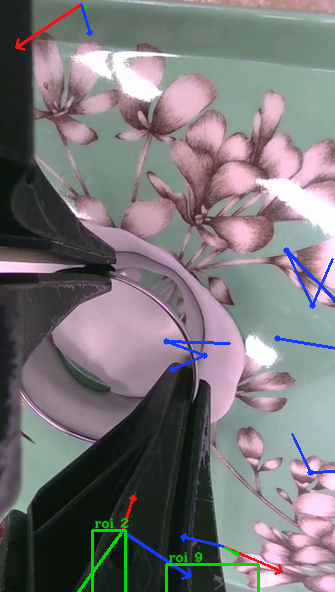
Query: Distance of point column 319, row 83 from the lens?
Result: 5.0 inches.
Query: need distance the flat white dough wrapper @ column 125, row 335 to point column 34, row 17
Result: 5.1 inches.
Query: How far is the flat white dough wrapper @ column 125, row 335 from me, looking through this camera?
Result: 6.9 inches.
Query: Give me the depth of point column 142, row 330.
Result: 6.8 inches.
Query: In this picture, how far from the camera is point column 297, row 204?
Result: 5.6 inches.
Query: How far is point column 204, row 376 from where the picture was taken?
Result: 6.8 inches.
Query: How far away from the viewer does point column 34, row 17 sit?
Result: 5.4 inches.
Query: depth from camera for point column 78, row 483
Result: 5.8 inches.
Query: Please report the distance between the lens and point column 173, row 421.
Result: 5.4 inches.
